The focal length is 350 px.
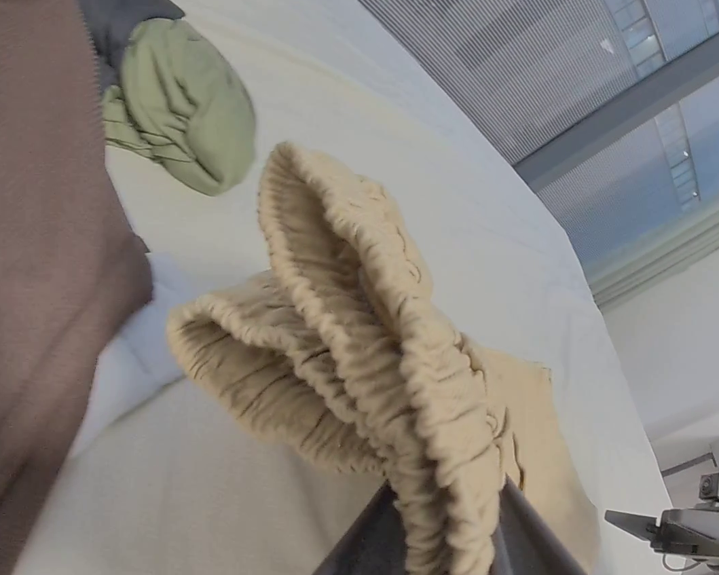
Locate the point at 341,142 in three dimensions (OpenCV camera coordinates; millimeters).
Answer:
(-23, -152, 361)

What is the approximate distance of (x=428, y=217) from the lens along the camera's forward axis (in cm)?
42.5

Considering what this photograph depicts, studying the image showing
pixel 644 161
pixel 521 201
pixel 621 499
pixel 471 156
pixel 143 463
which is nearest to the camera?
pixel 143 463

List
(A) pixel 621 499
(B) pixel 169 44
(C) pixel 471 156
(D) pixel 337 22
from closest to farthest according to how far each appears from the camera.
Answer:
(B) pixel 169 44, (A) pixel 621 499, (D) pixel 337 22, (C) pixel 471 156

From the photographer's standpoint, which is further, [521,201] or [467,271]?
[521,201]

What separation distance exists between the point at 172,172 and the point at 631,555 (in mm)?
747

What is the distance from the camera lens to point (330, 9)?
55.9 cm

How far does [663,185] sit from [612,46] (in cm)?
77.9

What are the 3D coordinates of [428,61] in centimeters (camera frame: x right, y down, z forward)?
(20.8, -79.4, 108.4)

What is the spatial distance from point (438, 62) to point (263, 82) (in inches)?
40.69

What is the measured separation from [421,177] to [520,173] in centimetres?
113.0

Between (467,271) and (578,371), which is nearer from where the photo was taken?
(467,271)

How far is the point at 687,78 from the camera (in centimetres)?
83.1

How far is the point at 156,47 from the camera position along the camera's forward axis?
0.592 feet

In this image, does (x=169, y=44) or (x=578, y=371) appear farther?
(x=578, y=371)

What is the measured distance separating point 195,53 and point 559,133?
1.501 meters

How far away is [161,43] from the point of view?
18.2 cm

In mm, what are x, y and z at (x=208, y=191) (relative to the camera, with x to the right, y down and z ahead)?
(-99, -61, 221)

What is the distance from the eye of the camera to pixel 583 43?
3.091ft

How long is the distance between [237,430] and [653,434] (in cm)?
250.6

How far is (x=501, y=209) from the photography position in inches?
28.23

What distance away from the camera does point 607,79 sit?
103.2 centimetres

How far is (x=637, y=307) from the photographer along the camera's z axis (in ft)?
5.386
